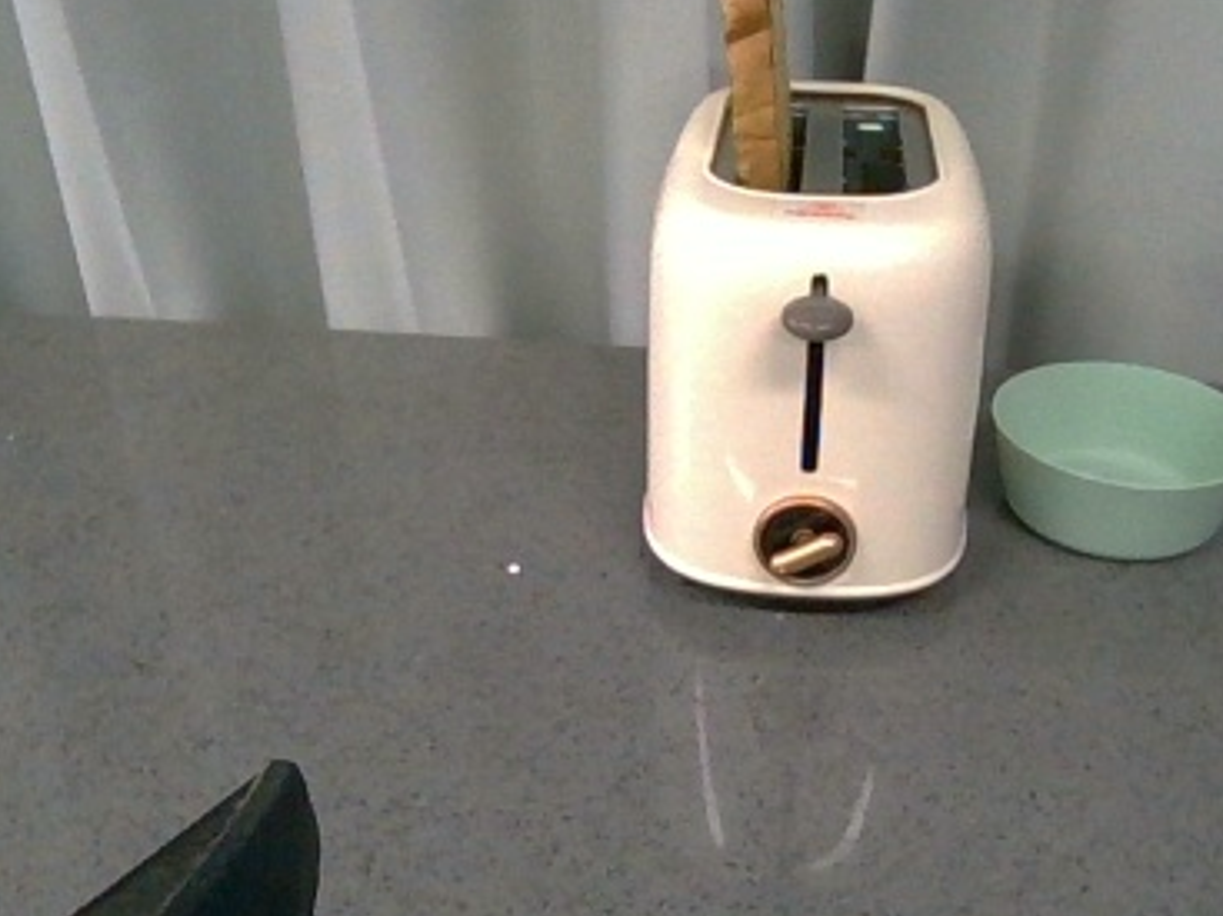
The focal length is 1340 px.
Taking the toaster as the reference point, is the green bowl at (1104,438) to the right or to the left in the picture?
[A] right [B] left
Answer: [A] right
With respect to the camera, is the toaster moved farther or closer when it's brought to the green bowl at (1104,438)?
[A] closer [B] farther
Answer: [B] farther
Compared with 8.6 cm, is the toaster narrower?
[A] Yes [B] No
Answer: [B] No
